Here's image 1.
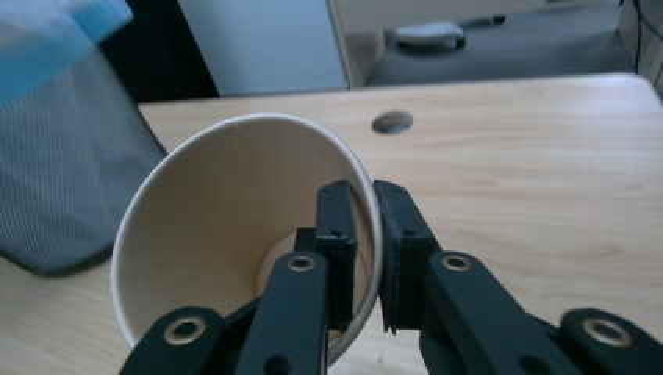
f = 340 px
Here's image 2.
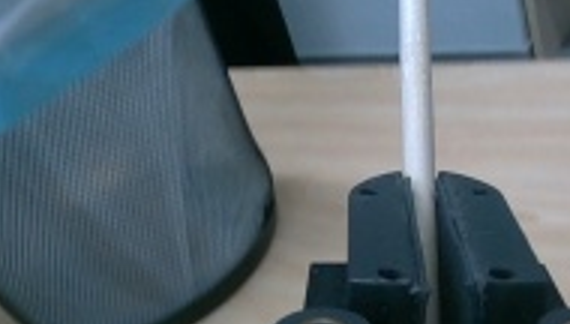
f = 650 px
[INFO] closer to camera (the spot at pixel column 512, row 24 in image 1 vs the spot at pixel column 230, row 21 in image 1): spot at pixel column 230, row 21 in image 1
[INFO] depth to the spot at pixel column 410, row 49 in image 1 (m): 1.98
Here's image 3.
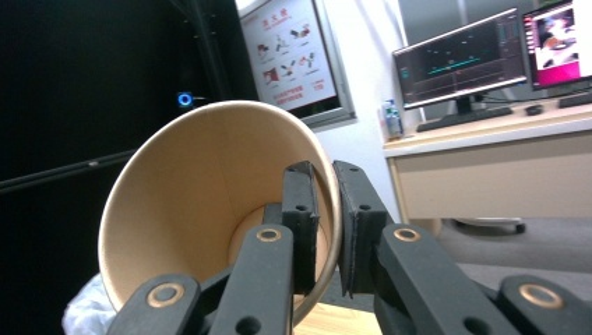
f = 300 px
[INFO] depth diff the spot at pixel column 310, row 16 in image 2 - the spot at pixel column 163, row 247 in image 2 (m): 1.59
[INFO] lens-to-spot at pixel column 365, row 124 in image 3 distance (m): 1.56
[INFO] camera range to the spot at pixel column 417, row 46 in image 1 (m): 1.98
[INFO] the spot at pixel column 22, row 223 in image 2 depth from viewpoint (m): 0.36
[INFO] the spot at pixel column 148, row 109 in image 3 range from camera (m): 1.43
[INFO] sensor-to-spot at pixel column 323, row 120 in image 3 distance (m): 1.68
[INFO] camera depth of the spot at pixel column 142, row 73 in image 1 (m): 1.39
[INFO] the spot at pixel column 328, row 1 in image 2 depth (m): 1.90
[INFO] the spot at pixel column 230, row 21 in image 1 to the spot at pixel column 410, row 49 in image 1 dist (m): 1.01
